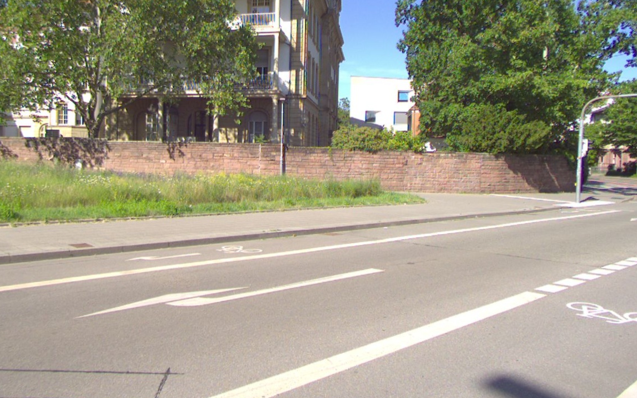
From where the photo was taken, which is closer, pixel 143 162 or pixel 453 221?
pixel 453 221

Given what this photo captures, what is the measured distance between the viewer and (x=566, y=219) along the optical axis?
1916 centimetres

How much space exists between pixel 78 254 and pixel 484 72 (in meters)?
29.9

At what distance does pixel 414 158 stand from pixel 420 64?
1201cm

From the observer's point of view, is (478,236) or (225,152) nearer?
(478,236)

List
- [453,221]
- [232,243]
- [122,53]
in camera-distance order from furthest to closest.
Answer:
[122,53]
[453,221]
[232,243]

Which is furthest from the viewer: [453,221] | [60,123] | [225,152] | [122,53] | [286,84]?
[60,123]

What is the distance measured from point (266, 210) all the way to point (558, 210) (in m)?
12.9

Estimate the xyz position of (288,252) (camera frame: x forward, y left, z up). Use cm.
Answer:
(1013, 57, -93)

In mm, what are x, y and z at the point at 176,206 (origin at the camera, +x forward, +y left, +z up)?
(14322, 3762, -213)

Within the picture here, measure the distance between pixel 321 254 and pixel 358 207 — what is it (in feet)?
27.8

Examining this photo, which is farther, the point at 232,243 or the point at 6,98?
the point at 6,98

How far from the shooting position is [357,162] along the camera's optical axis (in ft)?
101

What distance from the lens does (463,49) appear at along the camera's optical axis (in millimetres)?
34024

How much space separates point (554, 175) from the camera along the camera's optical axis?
3788 centimetres

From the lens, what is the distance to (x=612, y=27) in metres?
34.0

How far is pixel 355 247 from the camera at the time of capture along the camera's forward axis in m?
11.0

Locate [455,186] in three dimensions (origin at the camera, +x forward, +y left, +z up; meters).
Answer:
(32.90, -7.56, 0.72)

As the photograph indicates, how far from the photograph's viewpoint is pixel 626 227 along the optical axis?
54.5ft

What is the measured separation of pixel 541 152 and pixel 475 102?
17.5 ft

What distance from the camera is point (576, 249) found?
11.8 m

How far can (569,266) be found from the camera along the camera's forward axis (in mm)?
9748

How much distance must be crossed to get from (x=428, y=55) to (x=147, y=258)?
117 ft
